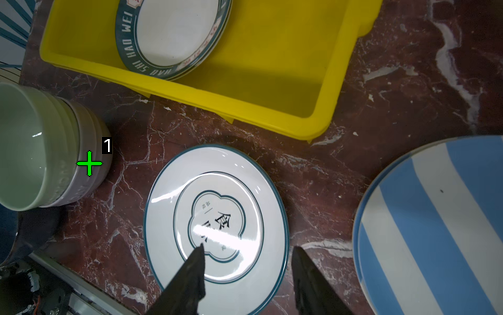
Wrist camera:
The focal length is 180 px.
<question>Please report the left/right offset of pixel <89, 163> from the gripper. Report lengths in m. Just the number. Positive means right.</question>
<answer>-0.219</answer>
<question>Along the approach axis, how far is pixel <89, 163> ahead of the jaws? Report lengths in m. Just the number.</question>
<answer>0.159</answer>
